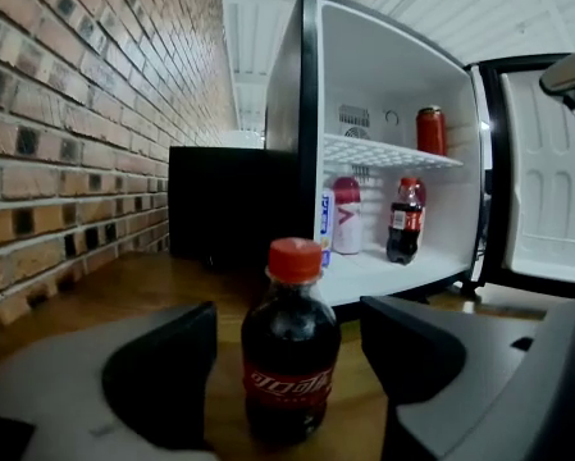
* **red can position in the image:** [430, 131]
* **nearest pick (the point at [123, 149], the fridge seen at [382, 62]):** The fridge seen at [382, 62].
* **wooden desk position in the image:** [127, 290]
